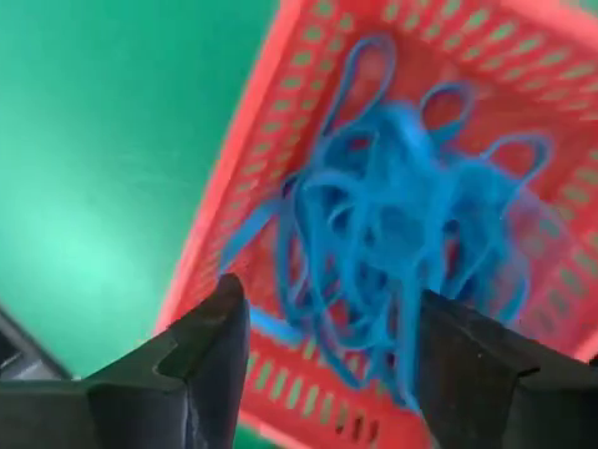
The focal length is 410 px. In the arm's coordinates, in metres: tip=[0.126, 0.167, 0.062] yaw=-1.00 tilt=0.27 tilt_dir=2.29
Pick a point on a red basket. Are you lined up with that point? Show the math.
Red basket: at (577, 82)
Spot straight below the gripper: (343, 240)
Gap right in the image ≈ 0.057 m
Gap up in the image ≈ 0.054 m
Image right, in the arm's axes = (cos(yaw), sin(yaw)) = (cos(-1.00), sin(-1.00)) = (0.540, -0.841)
Image up, in the arm's axes = (-sin(yaw), cos(yaw)) = (0.841, 0.540)
Move = gap right * image right + gap up * image up = 0.057 * (0.540, -0.841) + 0.054 * (0.841, 0.540) = (0.076, -0.019) m
Target = tip + move = (0.126, 0.167) + (0.076, -0.019) = (0.202, 0.148) m
Distance to move = sqrt(0.076^2 + (-0.019)^2) = 0.078 m
Lined up (within 0.02 m)? 0.078 >= 0.02, so no
